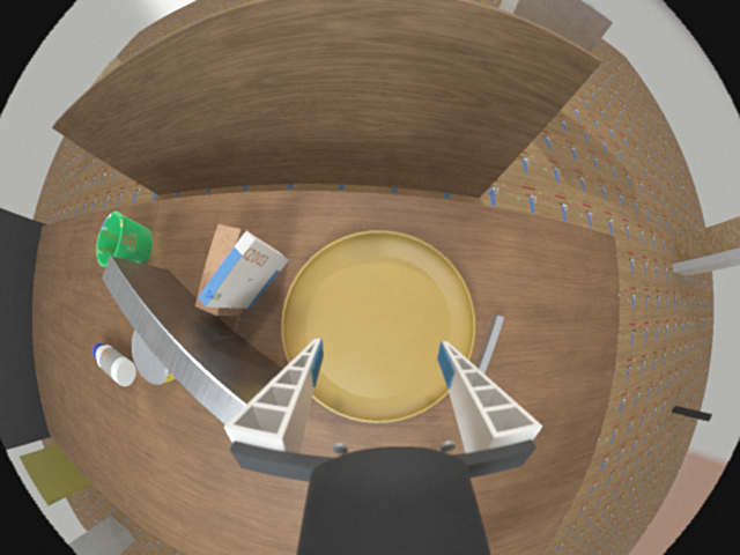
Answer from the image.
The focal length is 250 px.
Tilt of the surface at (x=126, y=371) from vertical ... 0°
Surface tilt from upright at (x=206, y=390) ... 90°
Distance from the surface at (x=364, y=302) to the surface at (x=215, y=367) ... 15.9 centimetres
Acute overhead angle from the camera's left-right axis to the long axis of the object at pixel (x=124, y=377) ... 12°
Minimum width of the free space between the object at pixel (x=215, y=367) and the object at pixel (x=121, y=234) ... 1.6 centimetres
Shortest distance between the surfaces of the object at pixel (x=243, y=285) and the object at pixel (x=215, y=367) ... 3.6 centimetres
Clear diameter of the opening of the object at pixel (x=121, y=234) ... 7.1 centimetres
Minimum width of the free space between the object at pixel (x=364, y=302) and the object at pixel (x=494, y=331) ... 2.0 centimetres
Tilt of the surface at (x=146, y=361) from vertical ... 90°
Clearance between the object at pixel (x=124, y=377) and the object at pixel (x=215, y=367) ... 13.1 centimetres
